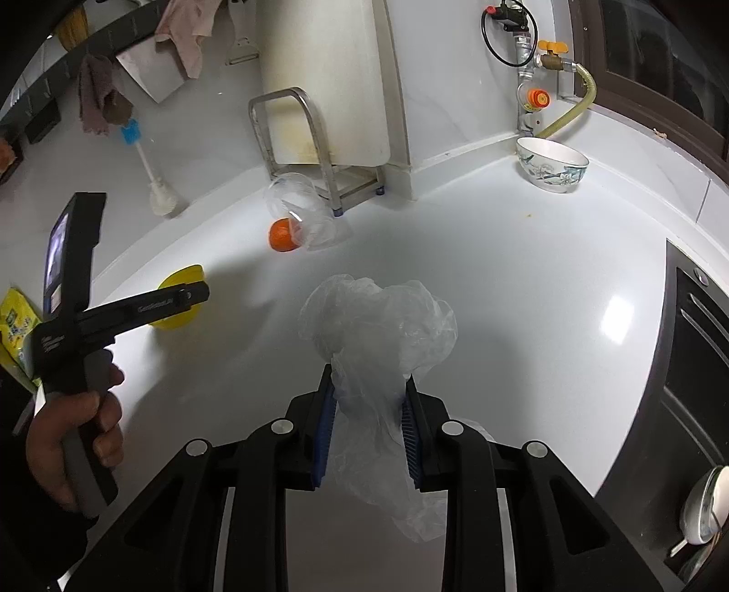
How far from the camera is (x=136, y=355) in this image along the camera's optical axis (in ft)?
0.783

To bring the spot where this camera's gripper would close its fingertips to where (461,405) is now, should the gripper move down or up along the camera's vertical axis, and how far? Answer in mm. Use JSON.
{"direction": "down", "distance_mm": 25}

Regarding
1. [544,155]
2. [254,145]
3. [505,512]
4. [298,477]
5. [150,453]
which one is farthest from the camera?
[254,145]

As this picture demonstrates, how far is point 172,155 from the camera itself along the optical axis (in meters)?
0.316

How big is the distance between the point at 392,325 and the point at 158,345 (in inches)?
10.53

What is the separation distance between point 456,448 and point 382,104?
0.255 metres

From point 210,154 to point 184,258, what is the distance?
0.182 m

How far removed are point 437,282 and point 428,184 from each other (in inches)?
6.70

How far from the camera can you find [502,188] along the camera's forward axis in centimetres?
33.3

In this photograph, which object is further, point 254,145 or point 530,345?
point 254,145

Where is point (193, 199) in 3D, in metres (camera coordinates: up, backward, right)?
(0.190, -0.386, -0.294)

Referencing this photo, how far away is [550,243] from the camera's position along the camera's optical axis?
0.250 meters

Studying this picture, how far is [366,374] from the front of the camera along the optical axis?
11.7 centimetres

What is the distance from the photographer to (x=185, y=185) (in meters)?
0.362

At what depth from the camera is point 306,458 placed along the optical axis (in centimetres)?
6.8

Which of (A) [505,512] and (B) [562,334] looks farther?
(B) [562,334]

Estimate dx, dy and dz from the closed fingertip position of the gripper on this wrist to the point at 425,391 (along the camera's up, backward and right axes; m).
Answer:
(-0.017, -0.048, 0.038)

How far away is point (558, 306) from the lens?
7.84 inches

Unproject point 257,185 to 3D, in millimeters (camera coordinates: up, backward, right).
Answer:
(226, -444, -197)

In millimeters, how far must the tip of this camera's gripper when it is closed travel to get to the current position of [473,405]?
80

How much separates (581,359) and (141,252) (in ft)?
1.975

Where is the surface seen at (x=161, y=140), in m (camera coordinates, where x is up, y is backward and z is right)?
(0.265, -0.287, -0.319)

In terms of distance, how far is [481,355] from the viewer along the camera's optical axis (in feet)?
0.610

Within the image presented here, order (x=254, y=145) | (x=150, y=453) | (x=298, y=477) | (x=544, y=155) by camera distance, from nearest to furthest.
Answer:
(x=298, y=477) → (x=150, y=453) → (x=544, y=155) → (x=254, y=145)

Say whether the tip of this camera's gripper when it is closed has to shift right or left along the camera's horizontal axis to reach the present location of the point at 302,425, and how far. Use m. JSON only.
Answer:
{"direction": "left", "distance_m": 0.021}

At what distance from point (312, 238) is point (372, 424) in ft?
0.792

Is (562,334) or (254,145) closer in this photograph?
(562,334)
